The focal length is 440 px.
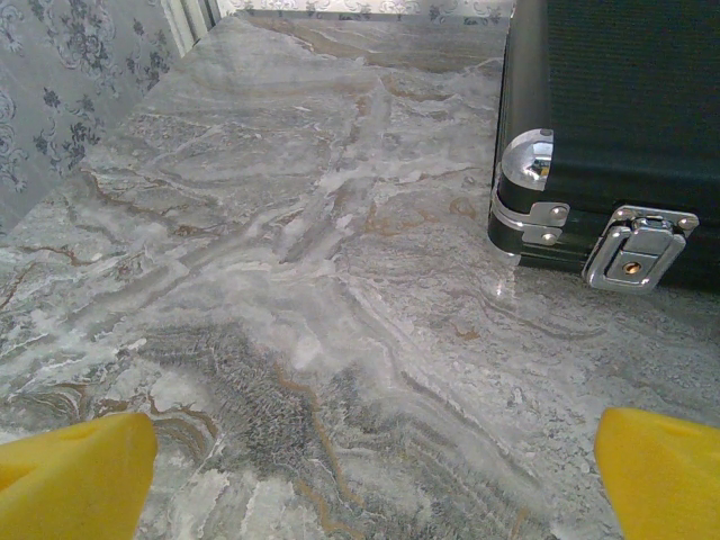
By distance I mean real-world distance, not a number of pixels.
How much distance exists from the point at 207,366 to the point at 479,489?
11.2cm

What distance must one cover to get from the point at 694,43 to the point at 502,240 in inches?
4.81

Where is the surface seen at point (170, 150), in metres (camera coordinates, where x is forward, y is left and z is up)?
(0.275, 0.122, 0.076)

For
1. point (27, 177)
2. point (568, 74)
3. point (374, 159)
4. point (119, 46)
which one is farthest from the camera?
point (119, 46)

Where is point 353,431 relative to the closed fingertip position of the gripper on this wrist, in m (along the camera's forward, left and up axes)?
(0.065, 0.006, -0.023)

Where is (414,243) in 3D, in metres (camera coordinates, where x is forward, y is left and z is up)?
(0.214, -0.024, 0.013)

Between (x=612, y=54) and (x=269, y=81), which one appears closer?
(x=612, y=54)

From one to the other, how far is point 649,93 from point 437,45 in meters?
0.21

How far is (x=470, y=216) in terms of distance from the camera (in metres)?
0.22

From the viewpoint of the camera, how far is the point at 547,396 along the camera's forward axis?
16.2 cm

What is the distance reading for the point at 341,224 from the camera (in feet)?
0.74

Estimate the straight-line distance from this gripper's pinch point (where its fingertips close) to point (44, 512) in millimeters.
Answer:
56

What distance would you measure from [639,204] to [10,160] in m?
0.35

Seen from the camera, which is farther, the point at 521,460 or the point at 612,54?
the point at 612,54

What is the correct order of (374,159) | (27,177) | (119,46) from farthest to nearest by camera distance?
1. (119,46)
2. (27,177)
3. (374,159)

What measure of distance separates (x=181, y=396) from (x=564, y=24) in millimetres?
237

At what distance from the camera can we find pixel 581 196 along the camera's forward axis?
0.502 feet

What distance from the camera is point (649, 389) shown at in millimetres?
161

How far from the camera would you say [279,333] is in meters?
0.19

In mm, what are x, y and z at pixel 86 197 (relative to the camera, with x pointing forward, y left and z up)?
(251, 160, 42)

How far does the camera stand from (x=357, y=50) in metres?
0.35

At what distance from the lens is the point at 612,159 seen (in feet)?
0.48

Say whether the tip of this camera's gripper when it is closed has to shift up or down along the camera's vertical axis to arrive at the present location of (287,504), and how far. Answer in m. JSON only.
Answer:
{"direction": "down", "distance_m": 0.042}

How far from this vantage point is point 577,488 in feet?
0.47

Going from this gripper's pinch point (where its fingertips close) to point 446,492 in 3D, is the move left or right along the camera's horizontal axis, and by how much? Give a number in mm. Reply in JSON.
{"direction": "right", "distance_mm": 25}

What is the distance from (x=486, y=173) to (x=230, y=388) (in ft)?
0.56

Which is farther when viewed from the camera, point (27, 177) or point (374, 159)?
point (27, 177)
